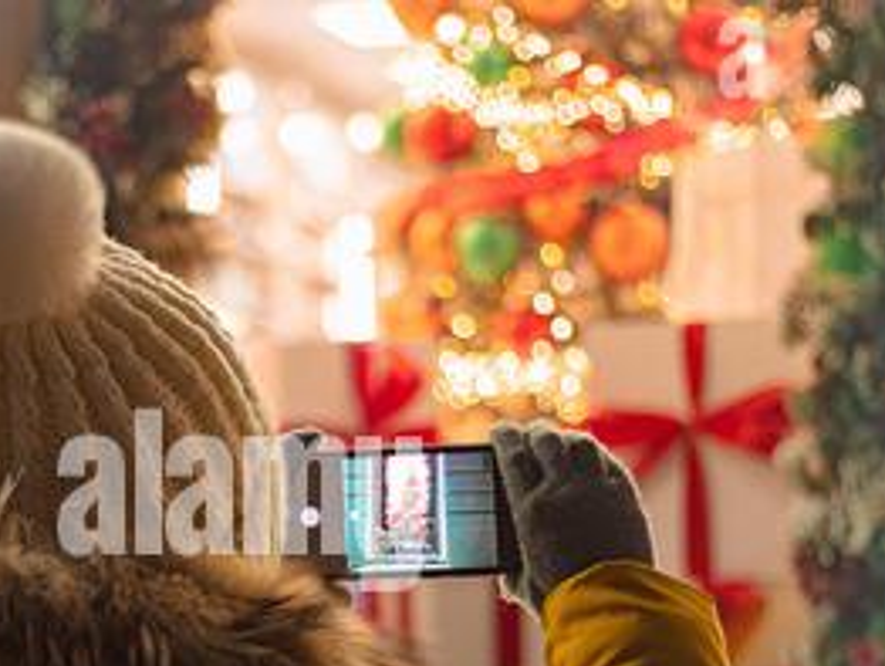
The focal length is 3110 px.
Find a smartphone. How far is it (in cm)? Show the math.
Pixel: (400, 512)
Opposite edges: (288, 502), (511, 522)
Size in the image = sqrt((511 - 288)**2 + (522 - 502)**2) = 224 px
Actual size ~ 14.4 cm
Distance from the camera = focal length * actual size / size in the image = 3110 * 14.4 / 224 = 199.9 cm
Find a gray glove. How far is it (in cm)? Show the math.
Pixel: (565, 508)
Opposite edges: (535, 424), (589, 566)
Size in the image = sqrt((589 - 535)**2 + (566 - 424)**2) = 152 px
Actual size ~ 9.4 cm
Distance from the camera = focal length * actual size / size in the image = 3110 * 9.4 / 152 = 192.3 cm
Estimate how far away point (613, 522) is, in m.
1.907
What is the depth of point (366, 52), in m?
2.534
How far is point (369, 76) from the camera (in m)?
2.548
